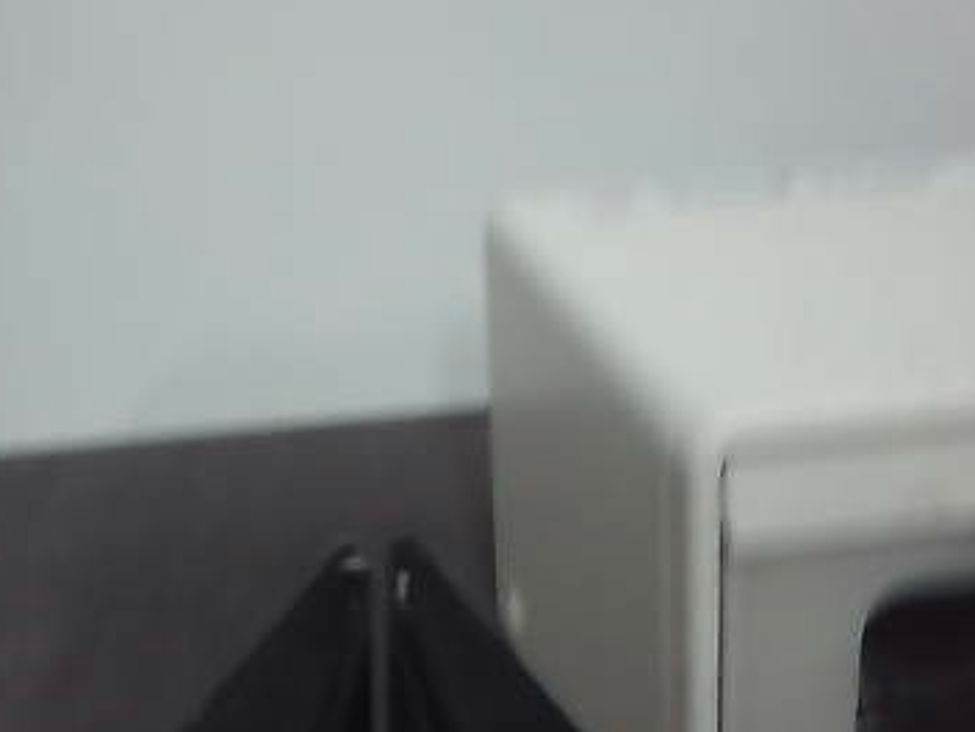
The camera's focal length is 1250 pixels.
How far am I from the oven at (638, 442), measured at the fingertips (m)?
I'd put it at 0.174m.
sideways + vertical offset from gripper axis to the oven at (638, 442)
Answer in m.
You'd move 0.060m right and 0.068m down.
